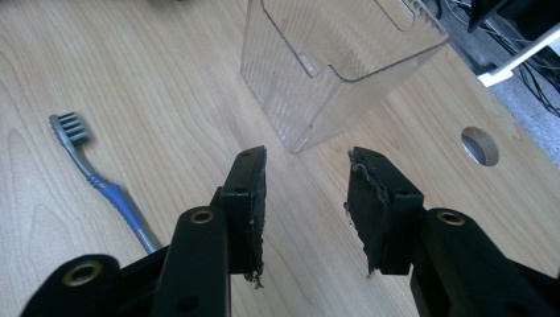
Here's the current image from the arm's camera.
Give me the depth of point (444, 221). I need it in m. Its depth is about 0.068 metres.
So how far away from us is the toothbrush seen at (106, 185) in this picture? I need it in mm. I'd say 192 millimetres.
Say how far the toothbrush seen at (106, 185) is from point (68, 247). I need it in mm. My estimate is 44 millimetres.
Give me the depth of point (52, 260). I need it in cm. I'd say 17.5 centimetres.
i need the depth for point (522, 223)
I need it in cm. Roughly 28.8 centimetres.
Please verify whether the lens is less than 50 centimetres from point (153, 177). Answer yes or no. yes
